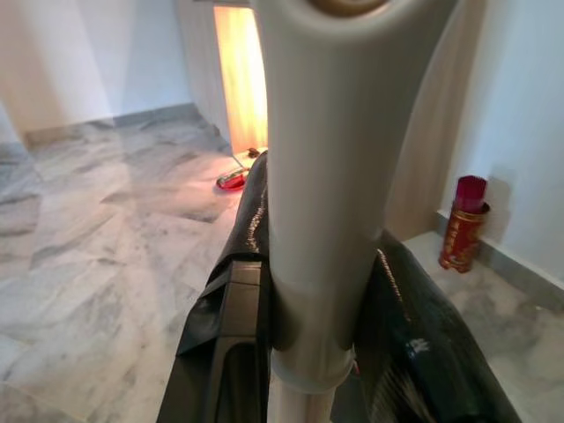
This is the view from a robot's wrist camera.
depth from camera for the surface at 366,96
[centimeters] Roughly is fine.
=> About 6 cm from the camera.
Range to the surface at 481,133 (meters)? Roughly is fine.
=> Somewhere near 1.06 m.
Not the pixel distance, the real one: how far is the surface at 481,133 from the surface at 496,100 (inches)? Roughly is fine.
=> Around 4 in, point to point.
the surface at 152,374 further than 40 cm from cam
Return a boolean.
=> True
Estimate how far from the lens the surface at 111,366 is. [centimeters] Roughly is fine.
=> It's roughly 93 cm from the lens.
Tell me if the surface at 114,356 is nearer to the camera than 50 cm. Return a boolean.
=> False
